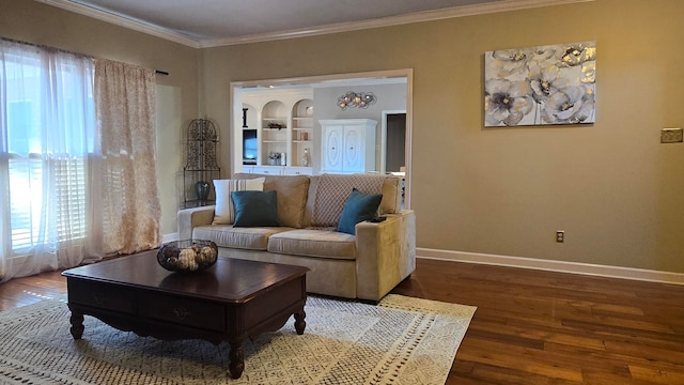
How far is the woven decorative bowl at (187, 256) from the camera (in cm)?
262.5
